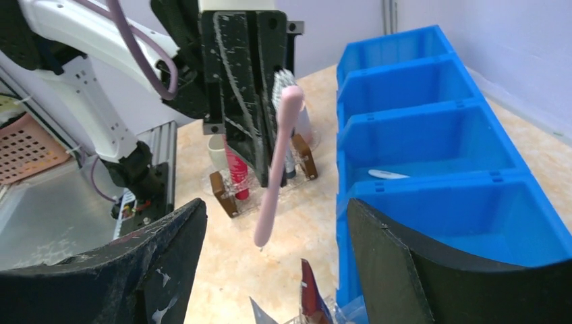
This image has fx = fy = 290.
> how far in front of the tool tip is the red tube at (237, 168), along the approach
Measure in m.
0.251 m forward.
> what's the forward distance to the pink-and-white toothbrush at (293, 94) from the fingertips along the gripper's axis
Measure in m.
It's 0.022 m.
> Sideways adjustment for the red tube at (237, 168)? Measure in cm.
8.3 cm to the left, approximately.
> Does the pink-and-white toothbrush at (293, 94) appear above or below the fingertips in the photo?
In the photo, the pink-and-white toothbrush at (293, 94) is above the fingertips.
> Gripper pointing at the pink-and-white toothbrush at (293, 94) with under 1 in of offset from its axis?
no
